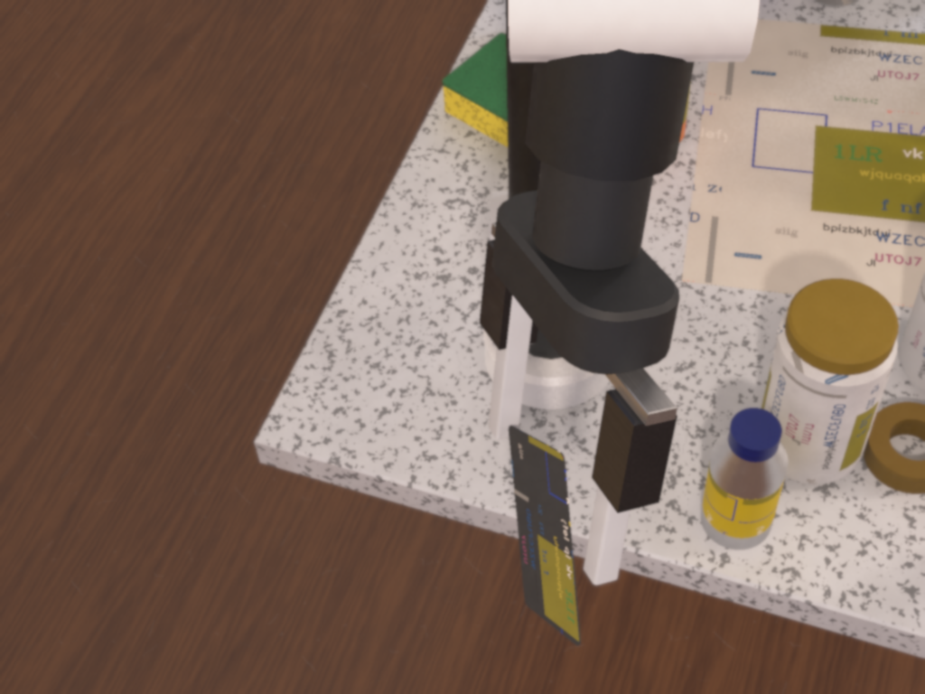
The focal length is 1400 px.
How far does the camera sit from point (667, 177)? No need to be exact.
1.08 m
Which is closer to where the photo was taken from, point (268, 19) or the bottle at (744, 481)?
the bottle at (744, 481)
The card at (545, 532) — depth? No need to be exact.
0.60 m
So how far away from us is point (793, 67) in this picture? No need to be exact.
1.15 m
